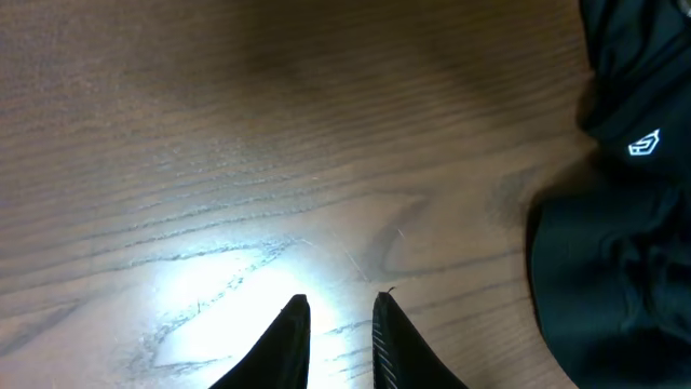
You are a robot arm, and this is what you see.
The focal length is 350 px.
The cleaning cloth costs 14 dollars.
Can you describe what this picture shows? A brown wooden surface with visible grain fills most of the view, with a bright patch of reflected light on it. Dark fabric lies along the right side, and two black gripper fingers reach in from the bottom edge.
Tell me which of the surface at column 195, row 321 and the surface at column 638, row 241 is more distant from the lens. The surface at column 638, row 241.
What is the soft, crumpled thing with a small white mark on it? It is a piece of dark fabric, possibly a garment.
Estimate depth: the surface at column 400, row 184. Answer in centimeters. 20.7 centimeters.
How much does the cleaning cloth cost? The cleaning cloth costs 14 dollars.
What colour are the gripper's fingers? The gripper's fingers are black.
